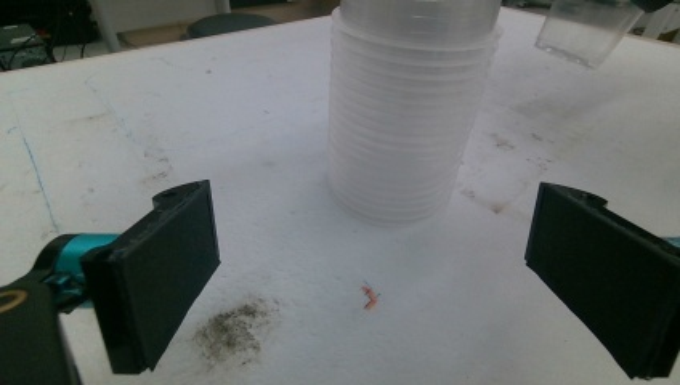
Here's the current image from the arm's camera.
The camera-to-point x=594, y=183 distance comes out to 8 inches.
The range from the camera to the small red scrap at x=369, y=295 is 6 inches.
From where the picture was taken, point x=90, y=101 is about 11 inches away.
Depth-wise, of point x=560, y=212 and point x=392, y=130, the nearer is point x=560, y=212.
